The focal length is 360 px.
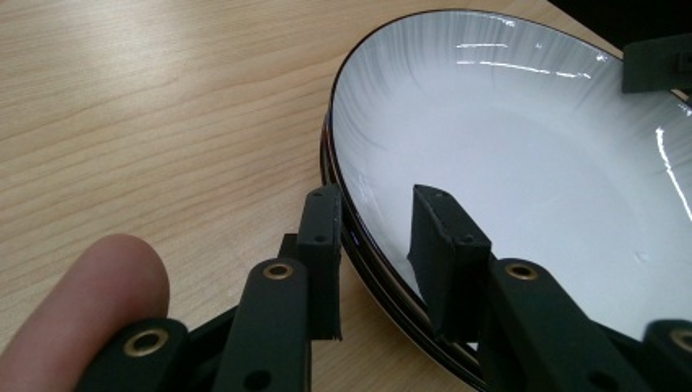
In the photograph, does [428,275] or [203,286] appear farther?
[203,286]

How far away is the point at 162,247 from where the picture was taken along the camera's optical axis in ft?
0.43

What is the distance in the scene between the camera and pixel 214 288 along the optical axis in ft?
0.42

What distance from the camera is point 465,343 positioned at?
0.08m

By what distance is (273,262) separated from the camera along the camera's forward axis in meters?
0.07

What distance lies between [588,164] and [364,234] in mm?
154

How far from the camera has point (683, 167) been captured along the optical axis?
0.551 ft

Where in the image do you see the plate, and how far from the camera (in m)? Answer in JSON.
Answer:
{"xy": [529, 164], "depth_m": 0.175}

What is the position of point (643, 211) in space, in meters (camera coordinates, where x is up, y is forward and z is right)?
(-0.007, 0.170, 0.144)

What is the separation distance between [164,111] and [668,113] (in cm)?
24.0

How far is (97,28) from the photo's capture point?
186 mm

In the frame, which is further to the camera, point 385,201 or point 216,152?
point 216,152

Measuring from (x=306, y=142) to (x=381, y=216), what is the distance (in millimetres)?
64

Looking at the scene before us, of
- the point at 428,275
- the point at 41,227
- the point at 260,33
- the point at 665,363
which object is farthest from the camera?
the point at 260,33

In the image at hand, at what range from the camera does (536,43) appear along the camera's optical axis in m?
0.18

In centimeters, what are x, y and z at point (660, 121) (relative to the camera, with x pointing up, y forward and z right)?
(3.6, 17.1, 15.3)

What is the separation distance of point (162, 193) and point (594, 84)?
21.4cm

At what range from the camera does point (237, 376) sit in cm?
4.6
